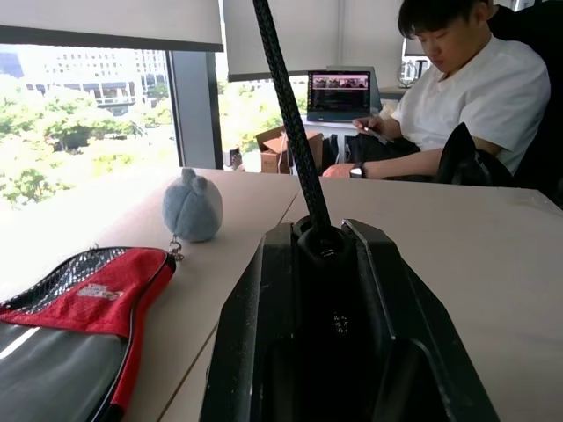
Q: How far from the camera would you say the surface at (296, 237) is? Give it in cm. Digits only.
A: 8.3
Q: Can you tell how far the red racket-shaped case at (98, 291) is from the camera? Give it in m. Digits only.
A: 0.277
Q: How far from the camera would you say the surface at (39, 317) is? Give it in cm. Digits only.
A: 25.4
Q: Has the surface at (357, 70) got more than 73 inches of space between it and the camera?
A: No.
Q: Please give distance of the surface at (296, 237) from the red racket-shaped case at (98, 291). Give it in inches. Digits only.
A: 10.0
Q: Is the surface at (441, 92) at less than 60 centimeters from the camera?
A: No.
